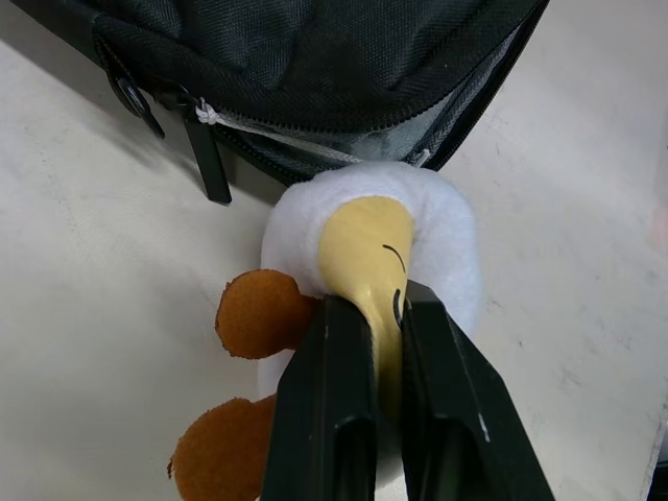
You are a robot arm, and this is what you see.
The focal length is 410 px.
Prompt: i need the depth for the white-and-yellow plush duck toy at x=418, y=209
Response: 10.1 centimeters

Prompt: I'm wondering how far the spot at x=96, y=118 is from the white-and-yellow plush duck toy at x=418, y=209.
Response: 11.3 centimeters

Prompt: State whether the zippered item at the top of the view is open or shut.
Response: At least partly open

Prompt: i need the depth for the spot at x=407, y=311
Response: 7.5 centimeters

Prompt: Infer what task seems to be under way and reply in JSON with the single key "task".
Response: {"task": "moving a plush toy into or out of a black zippered bag"}

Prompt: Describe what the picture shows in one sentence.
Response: Dark gripper jaws hold a white plush toy with a yellow patch and brown-orange feet beside a black zippered fabric item on a pale surface.

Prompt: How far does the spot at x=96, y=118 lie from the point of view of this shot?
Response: 13.8 centimeters

